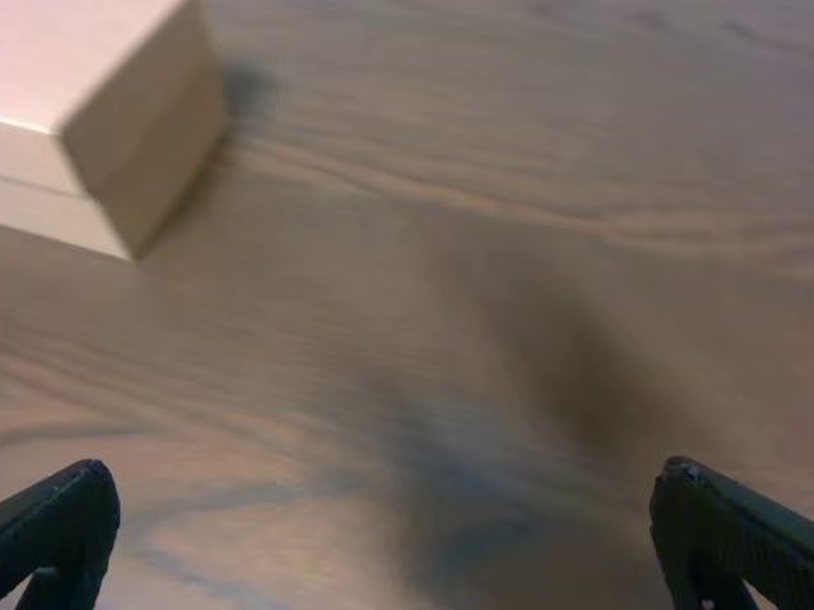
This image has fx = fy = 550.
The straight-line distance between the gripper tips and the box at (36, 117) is 24.4 centimetres.
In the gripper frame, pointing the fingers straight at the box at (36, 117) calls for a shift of 15.5 centimetres to the left and 4.5 centimetres up.
